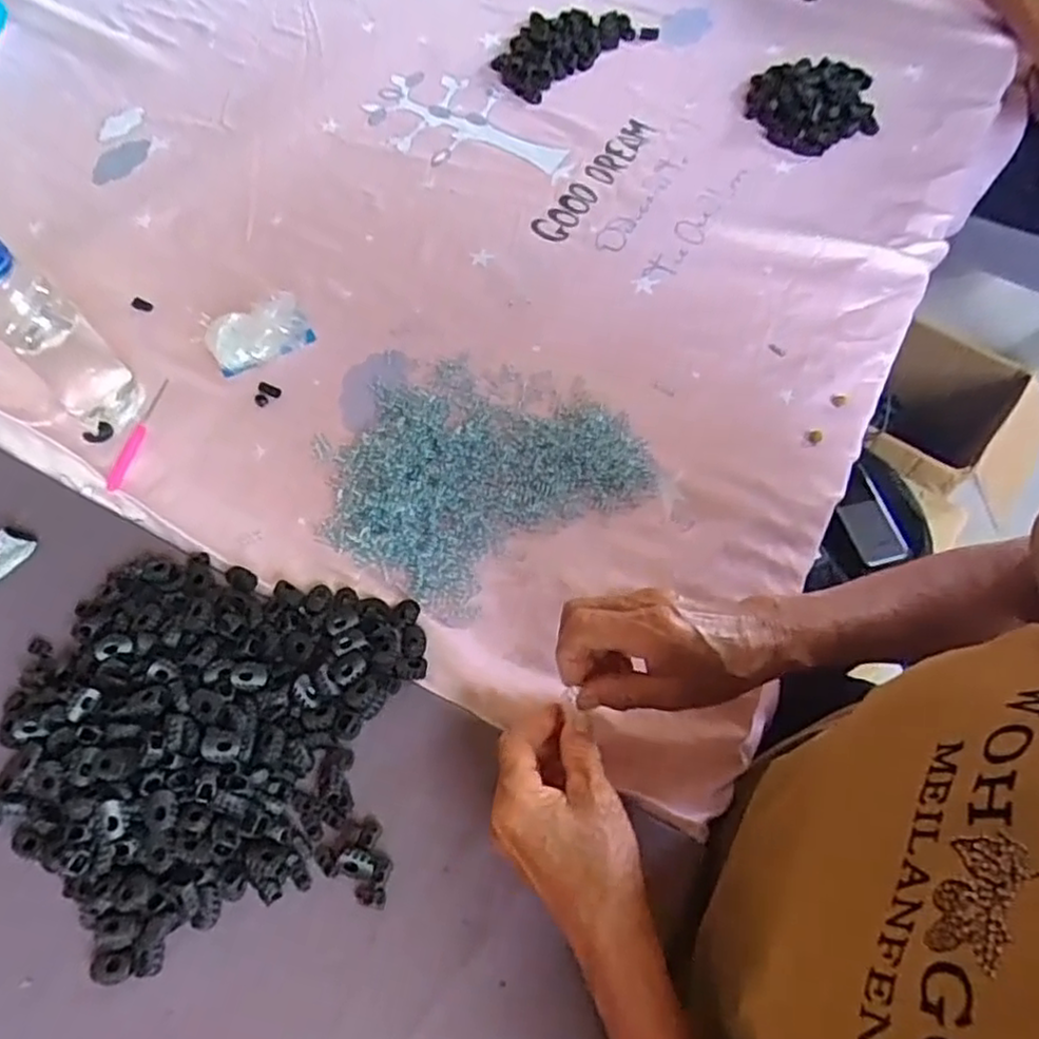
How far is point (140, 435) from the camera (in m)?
0.592
